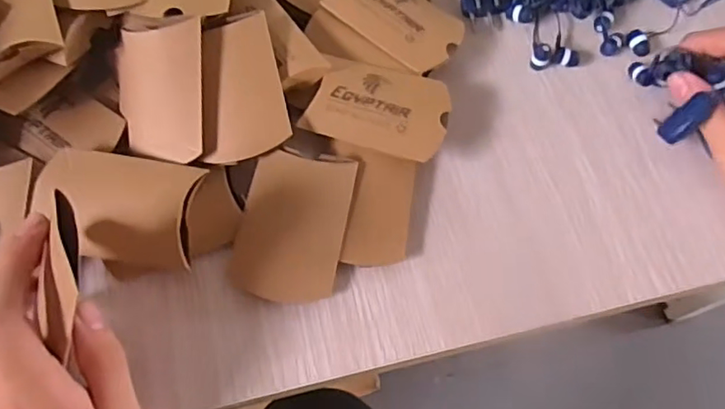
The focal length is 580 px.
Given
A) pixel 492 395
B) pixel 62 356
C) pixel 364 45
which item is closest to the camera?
pixel 62 356

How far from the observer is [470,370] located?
1.018 meters

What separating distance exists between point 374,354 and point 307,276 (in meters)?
0.055

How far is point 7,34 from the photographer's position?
0.316m

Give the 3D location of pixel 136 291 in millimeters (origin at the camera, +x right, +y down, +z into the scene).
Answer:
(-122, 47, 313)

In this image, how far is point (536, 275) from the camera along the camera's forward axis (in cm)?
33.3

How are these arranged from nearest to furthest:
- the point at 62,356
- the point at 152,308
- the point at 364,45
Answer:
the point at 62,356 < the point at 152,308 < the point at 364,45

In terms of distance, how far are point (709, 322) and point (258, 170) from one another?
3.281 ft

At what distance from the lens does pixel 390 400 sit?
0.975 m

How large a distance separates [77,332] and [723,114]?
14.63 inches

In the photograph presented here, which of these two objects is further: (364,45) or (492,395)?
(492,395)

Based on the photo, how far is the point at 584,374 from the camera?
102.3 centimetres

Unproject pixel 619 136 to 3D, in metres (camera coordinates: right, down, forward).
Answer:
(0.168, -0.044, 0.377)

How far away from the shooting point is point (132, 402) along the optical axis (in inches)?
10.52

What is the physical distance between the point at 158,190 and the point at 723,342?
1057 mm

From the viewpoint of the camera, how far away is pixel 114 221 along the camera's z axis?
0.302 m

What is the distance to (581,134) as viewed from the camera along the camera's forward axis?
376 mm

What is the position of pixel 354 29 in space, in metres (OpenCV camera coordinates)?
(-0.005, -0.111, 0.366)

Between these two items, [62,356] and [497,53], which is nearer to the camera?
[62,356]

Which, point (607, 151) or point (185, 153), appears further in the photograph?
point (607, 151)

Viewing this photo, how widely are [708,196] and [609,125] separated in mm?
74

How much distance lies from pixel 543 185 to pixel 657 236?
0.238ft

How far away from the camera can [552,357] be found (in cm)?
102.6
